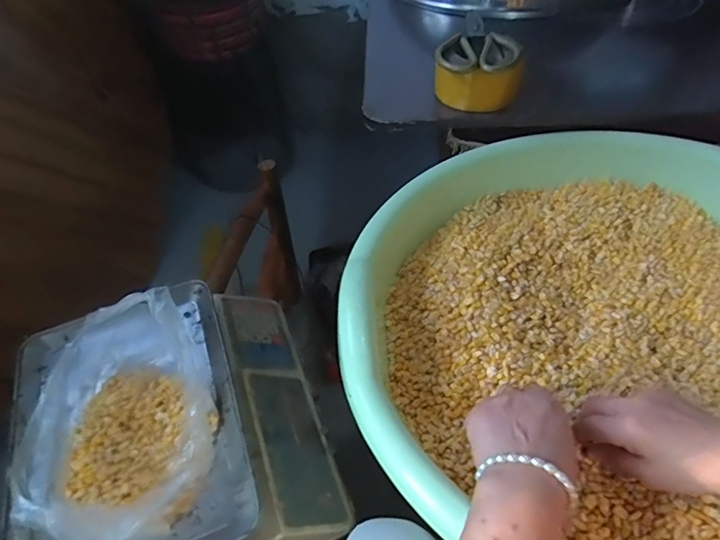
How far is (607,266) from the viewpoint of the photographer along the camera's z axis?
2.084ft

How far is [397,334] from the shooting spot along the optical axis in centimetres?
55.5

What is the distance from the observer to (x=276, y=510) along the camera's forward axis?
1.648 feet

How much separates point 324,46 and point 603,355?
1448 mm

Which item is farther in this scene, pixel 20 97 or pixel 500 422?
pixel 20 97

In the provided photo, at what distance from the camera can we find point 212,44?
135.4 cm

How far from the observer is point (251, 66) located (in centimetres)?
142.8

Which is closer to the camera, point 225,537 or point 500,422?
point 500,422

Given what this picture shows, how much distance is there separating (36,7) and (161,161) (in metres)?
0.437

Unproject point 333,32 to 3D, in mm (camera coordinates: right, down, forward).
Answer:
(-85, -768, 1605)

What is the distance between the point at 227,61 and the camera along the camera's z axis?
4.540 feet

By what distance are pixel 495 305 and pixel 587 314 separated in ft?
0.408

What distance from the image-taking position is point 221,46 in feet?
4.457

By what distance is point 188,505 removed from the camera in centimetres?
47.5

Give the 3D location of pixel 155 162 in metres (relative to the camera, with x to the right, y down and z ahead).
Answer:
(-0.573, -0.299, 1.388)

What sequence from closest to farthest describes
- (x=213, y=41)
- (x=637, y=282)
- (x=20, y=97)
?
1. (x=637, y=282)
2. (x=20, y=97)
3. (x=213, y=41)

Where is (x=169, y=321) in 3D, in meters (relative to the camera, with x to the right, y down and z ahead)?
(-0.177, 0.048, 0.462)

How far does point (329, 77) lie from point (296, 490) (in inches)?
58.81

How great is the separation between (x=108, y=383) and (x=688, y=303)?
673mm

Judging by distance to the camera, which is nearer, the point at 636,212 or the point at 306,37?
the point at 636,212

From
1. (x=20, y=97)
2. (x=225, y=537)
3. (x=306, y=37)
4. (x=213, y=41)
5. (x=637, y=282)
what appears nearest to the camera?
(x=225, y=537)

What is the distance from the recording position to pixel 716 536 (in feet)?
1.246

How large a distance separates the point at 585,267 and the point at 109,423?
590 mm
